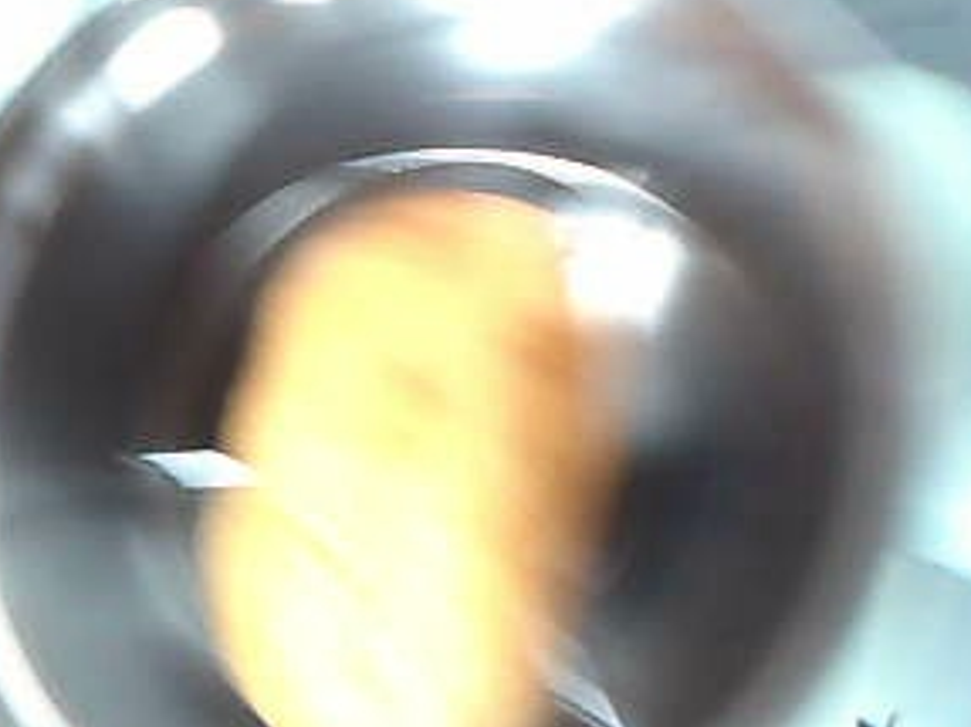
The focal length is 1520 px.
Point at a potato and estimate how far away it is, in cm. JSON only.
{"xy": [417, 407], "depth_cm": 21.5}
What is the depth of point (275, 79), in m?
0.219
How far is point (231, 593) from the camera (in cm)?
23.2
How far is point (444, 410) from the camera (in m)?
0.214
